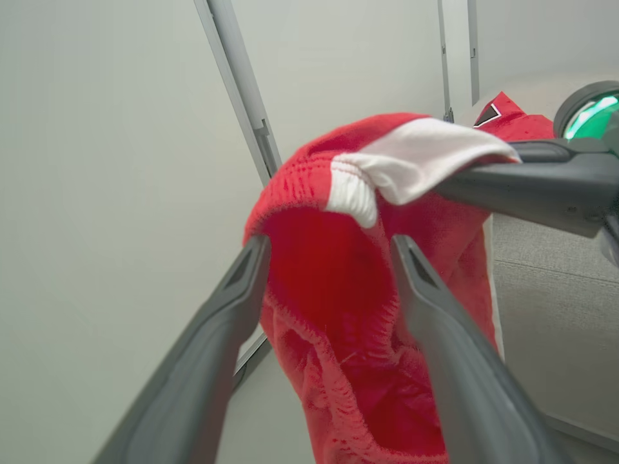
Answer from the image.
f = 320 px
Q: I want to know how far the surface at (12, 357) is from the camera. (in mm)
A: 414 mm
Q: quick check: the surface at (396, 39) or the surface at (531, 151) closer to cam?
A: The surface at (531, 151)
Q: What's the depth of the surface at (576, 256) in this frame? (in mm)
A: 304 mm
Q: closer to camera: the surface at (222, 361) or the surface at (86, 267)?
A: The surface at (222, 361)
